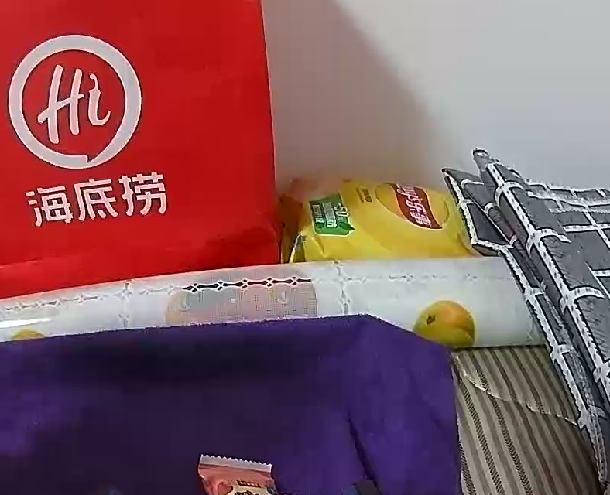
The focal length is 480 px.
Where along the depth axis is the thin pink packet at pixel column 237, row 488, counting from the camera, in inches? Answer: 6.8 in
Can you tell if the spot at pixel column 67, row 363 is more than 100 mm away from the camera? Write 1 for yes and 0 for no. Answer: 1
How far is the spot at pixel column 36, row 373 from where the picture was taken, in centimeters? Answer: 23.7 cm
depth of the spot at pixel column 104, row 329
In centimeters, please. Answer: 24.5 cm
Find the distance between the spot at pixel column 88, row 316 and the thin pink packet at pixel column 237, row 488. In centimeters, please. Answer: 13.5 cm
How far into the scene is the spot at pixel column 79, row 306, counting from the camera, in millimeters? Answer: 250 mm
